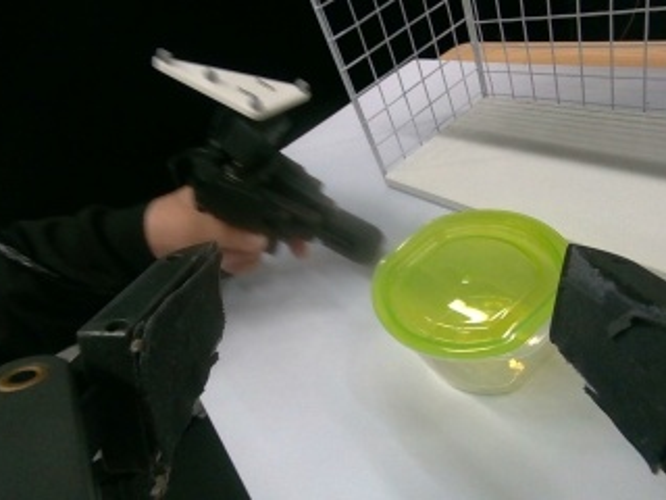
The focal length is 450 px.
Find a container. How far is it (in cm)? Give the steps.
Pixel: (465, 286)
Opposite edges: (453, 383), (475, 212)
Size in pixels = √((475 − 453)² + (383 − 212)²) = 172 px
Real size ≈ 10.0 cm
Distance = focal length × real size ÷ size in pixels = 450 × 10.0 ÷ 172 = 26.2 cm
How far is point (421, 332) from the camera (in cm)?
22.6
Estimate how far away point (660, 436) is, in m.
0.069
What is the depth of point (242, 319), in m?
0.384
